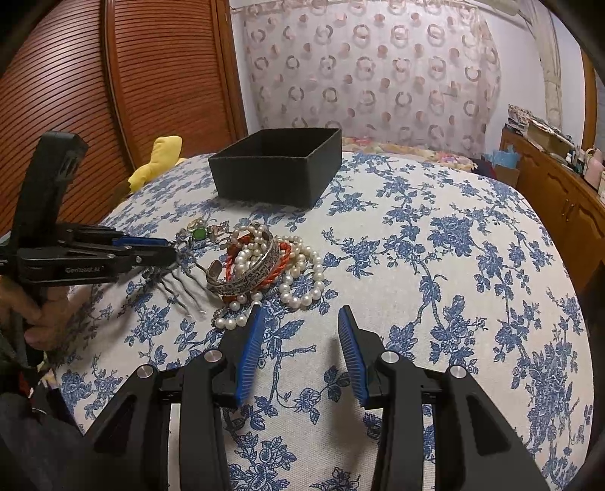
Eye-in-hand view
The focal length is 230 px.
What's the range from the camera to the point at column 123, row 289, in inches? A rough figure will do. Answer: 7 in
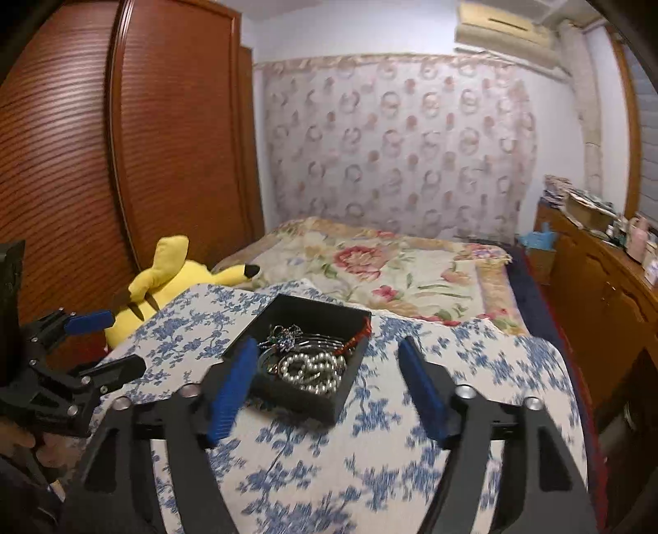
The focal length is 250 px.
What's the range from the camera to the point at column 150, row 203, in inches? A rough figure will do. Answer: 30 in
